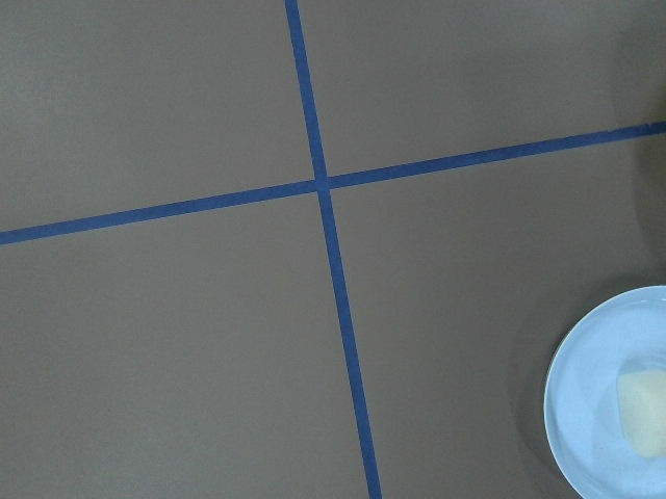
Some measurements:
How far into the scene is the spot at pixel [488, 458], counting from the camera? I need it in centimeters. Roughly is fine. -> 38 centimeters
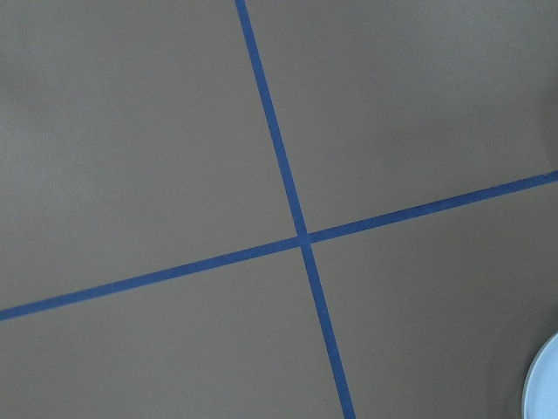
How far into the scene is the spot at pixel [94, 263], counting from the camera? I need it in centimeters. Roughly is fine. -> 39 centimeters
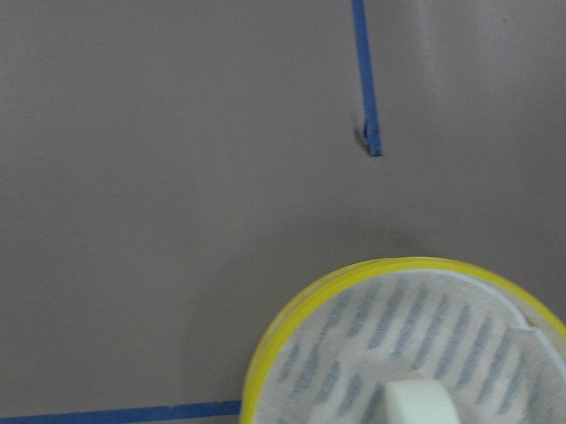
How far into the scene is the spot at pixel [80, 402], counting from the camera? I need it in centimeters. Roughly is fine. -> 29 centimeters
